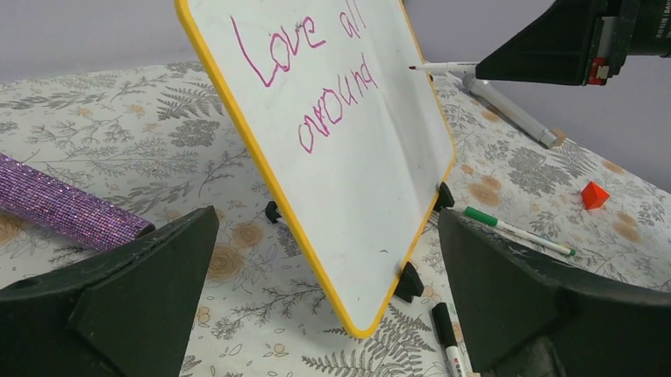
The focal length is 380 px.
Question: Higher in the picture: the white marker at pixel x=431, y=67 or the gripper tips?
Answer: the white marker at pixel x=431, y=67

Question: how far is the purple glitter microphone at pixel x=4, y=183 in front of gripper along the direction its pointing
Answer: ~3.9 in

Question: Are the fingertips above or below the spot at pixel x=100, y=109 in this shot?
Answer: below

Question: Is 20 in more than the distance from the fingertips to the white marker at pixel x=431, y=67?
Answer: yep

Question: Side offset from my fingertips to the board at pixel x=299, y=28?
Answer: left: 0.9 in

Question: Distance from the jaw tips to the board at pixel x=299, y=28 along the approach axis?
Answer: ~7.5 in

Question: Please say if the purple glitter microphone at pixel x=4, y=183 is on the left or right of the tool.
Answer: left

